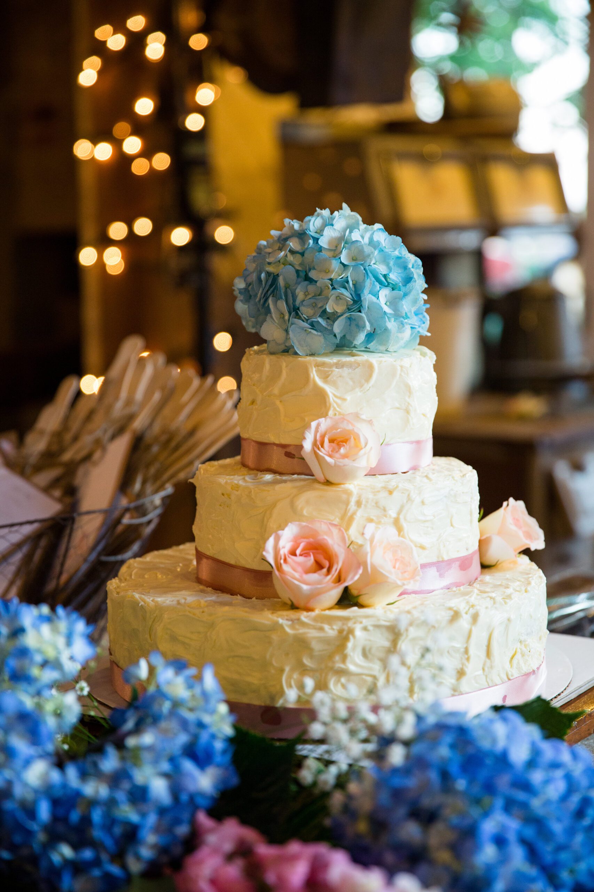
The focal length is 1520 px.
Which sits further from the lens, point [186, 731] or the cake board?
the cake board

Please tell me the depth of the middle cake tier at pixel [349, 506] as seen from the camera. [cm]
120 centimetres

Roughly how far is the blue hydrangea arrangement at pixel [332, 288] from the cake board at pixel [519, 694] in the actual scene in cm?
36 centimetres

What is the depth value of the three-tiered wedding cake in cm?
120 centimetres

